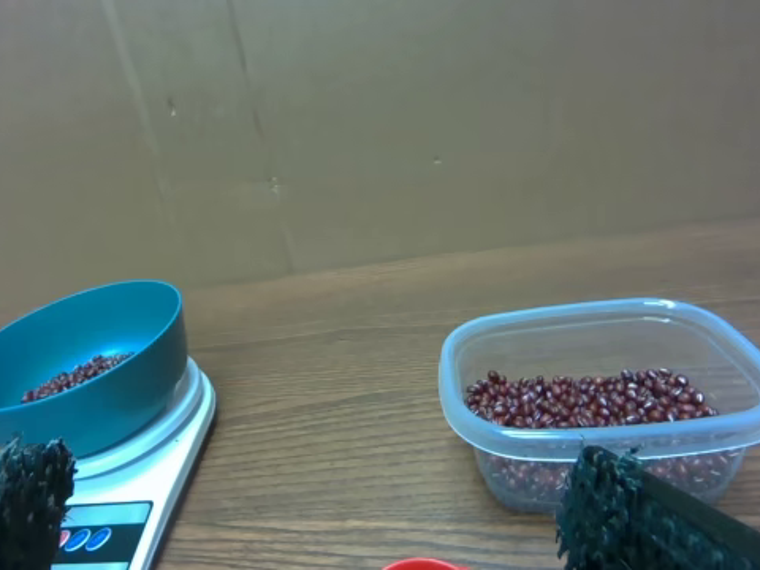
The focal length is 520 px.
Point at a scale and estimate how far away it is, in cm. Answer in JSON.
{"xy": [132, 477], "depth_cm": 34.4}
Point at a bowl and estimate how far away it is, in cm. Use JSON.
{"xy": [122, 317], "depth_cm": 44.9}
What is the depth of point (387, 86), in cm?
54.9
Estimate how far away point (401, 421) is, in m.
0.374
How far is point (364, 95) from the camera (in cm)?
55.7
